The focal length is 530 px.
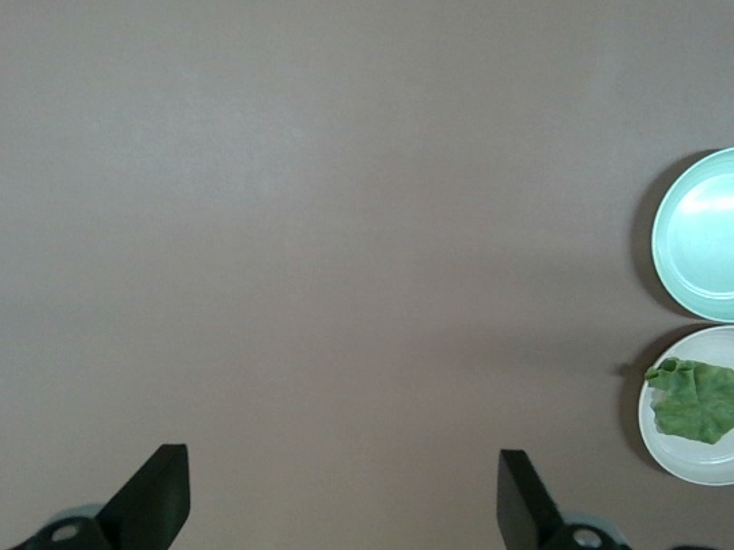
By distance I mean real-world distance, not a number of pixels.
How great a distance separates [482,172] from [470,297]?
0.14m

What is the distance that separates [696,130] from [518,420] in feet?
1.28

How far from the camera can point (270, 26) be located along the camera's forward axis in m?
0.58

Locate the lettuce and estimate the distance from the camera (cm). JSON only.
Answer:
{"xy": [699, 398], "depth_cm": 60.5}

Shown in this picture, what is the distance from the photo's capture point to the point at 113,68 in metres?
0.59

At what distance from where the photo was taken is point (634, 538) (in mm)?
645

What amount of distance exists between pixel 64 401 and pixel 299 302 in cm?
31.7

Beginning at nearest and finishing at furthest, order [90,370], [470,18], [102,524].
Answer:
[102,524], [470,18], [90,370]

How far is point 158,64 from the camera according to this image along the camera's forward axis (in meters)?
0.59

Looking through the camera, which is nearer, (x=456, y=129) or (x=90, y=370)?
(x=456, y=129)

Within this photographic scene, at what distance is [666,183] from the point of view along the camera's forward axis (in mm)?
587

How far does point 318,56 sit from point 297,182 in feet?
0.46

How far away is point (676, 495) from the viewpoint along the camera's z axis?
0.64m

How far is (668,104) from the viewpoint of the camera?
0.57 m

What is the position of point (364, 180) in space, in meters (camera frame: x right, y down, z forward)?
(-0.003, -0.107, 0.600)

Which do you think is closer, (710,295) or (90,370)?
(710,295)

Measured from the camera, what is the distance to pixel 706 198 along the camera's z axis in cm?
58.0

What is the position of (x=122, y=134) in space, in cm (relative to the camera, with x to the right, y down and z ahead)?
(-27.8, -16.0, 60.2)
